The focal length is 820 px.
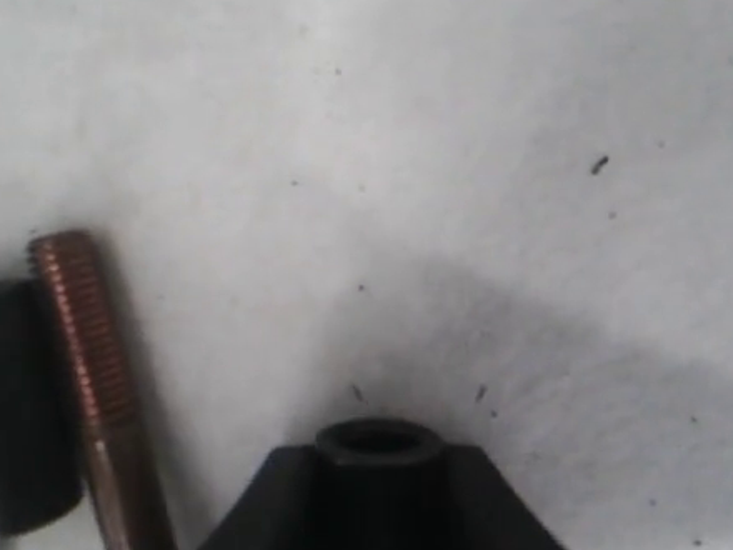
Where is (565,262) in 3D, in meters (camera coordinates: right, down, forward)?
(0.027, -0.002, 0.114)

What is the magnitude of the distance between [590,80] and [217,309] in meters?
0.06

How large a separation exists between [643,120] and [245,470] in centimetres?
7.5

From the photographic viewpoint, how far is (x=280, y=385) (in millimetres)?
119

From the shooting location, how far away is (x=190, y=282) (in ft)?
0.39

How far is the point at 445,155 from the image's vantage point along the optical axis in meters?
0.11

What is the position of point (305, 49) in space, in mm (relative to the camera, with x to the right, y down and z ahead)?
(-8, -30, 110)

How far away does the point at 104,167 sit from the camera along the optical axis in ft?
0.38

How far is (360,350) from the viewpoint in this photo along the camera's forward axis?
118 mm

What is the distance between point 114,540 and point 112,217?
45 millimetres

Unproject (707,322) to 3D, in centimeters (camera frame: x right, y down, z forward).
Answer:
(4.7, 0.7, 11.4)

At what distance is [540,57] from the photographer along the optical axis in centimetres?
10.9

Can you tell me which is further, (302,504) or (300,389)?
(300,389)

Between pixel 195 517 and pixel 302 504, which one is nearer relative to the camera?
pixel 302 504

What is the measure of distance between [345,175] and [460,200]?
0.053ft

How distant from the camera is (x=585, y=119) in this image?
0.360 ft

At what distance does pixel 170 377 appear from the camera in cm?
12.0

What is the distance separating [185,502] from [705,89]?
9.3cm

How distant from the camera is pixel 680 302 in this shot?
114 millimetres
